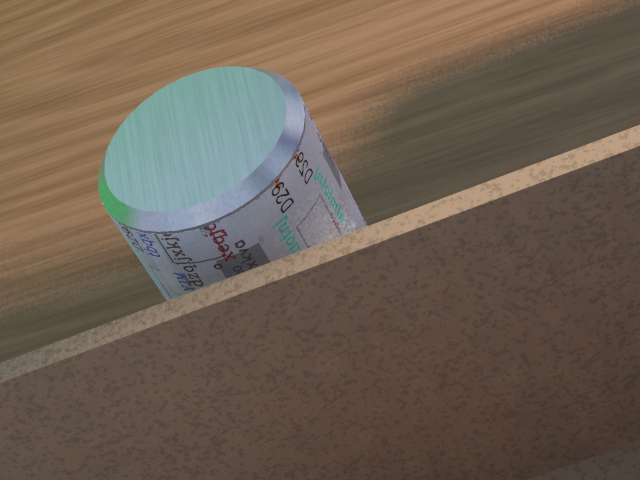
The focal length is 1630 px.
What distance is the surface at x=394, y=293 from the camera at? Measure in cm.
43.7
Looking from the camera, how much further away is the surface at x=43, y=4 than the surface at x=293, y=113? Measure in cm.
31.5
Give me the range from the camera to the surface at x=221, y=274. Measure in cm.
47.0
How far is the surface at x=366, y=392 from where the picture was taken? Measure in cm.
46.3
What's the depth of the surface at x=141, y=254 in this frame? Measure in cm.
47.9
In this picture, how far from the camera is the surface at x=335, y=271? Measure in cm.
42.8
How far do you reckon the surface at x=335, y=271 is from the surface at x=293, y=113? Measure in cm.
6.2
